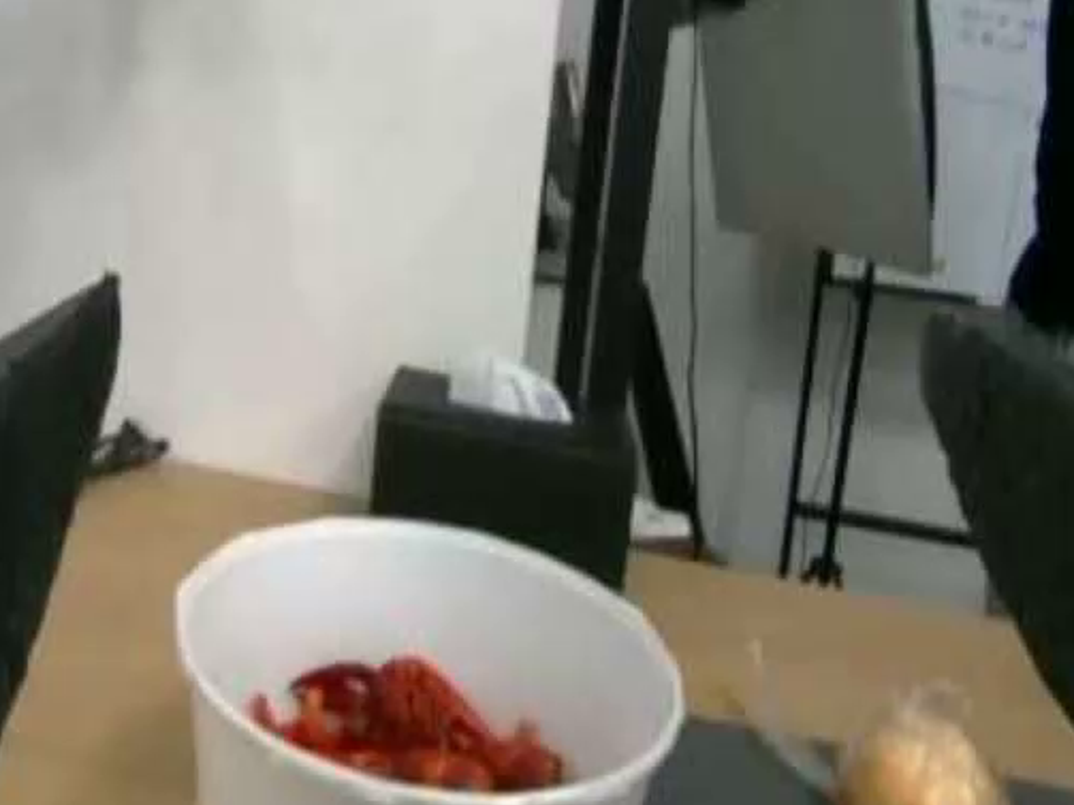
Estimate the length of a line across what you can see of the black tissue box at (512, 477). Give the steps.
Actual size ≈ 19.6 cm
Endpoints: (375, 442), (631, 509)
Size in the image = √((631 - 375)² + (509 - 442)²) = 265 px
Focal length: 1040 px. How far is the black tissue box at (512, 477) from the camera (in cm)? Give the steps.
Distance = focal length × actual size / size in the image = 1040 × 19.6 / 265 = 76.9 cm
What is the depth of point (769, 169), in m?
2.001
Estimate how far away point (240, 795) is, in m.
0.406
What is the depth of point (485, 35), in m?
0.872
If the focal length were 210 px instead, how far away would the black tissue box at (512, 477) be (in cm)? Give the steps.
Distance = focal length × actual size / size in the image = 210 × 19.6 / 265 = 15.5 cm
